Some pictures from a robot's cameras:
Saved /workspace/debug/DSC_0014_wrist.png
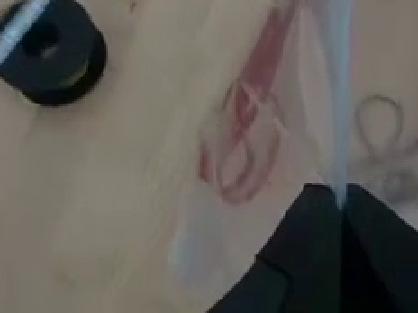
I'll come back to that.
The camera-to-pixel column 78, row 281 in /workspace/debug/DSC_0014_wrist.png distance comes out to 37.5 cm.
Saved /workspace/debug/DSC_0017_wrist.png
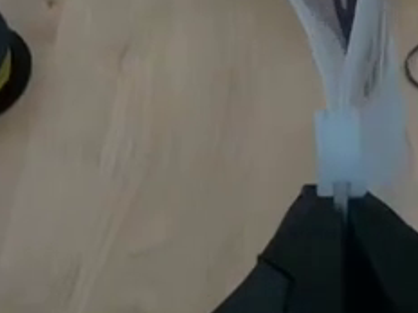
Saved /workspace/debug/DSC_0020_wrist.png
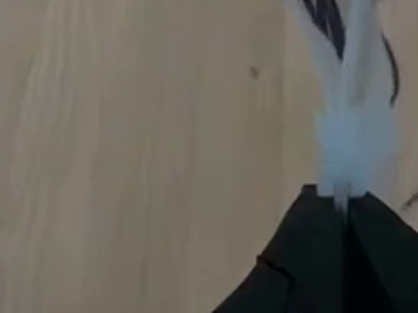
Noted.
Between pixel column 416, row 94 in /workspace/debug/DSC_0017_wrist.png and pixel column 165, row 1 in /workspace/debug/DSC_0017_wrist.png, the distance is 16.8 cm.
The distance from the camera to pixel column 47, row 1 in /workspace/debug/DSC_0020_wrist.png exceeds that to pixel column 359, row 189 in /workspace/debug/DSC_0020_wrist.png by 22.9 cm.
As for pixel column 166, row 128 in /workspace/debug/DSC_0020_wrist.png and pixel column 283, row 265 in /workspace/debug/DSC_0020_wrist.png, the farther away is pixel column 166, row 128 in /workspace/debug/DSC_0020_wrist.png.
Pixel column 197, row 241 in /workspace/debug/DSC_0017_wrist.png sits 32.1 cm from the camera.
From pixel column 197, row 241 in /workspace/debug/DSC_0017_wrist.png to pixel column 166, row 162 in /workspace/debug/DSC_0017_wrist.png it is 4.9 cm.
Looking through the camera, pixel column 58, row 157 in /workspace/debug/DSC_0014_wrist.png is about 39.5 cm away.
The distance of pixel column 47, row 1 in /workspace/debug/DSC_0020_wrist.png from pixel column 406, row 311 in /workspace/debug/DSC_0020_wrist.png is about 29.9 cm.
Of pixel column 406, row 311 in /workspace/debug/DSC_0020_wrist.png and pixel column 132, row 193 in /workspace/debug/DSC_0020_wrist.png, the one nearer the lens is pixel column 406, row 311 in /workspace/debug/DSC_0020_wrist.png.
